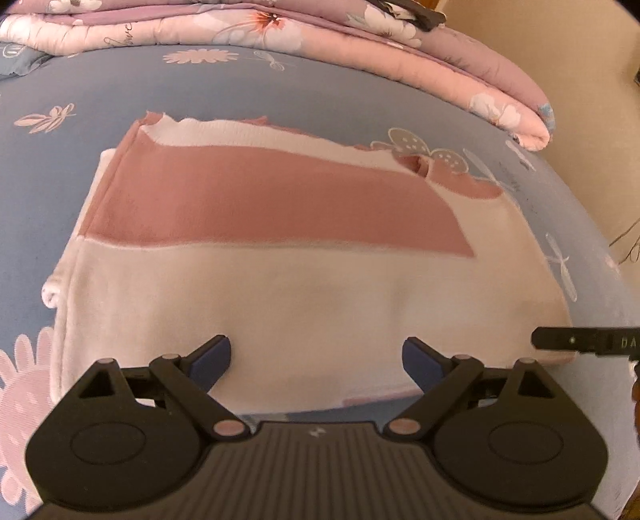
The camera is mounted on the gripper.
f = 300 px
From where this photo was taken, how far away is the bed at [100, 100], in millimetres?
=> 291 mm
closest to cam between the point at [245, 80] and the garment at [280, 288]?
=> the garment at [280, 288]
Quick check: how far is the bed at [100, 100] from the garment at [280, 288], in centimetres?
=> 39.9 cm
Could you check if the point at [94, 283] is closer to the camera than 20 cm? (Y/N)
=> Y
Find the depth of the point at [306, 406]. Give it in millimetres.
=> 158 mm
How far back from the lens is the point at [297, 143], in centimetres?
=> 27.7 cm
